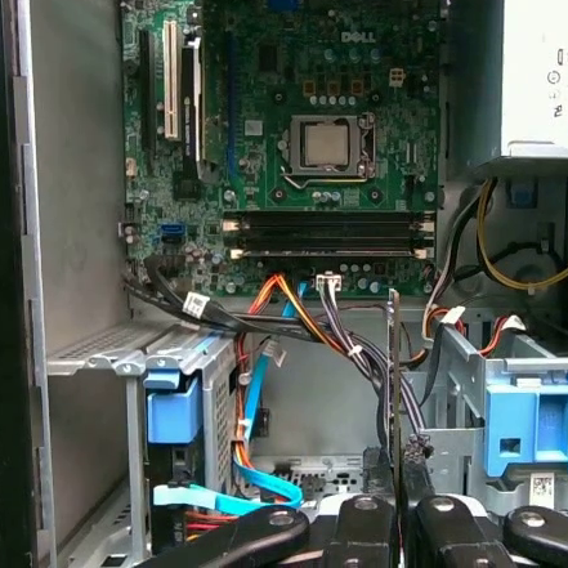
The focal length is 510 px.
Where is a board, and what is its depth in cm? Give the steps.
Pixel: (325, 58)
Edge pixels: (125, 137), (437, 139)
Size in the image = sqrt((437 - 125)^2 + (139 - 137)^2) = 312 px
True size ≈ 24.4 cm
Distance from the camera = focal length * true size / size in the image = 510 * 24.4 / 312 = 39.9 cm
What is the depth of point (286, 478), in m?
0.422
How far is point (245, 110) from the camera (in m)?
0.397
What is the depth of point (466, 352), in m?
0.286
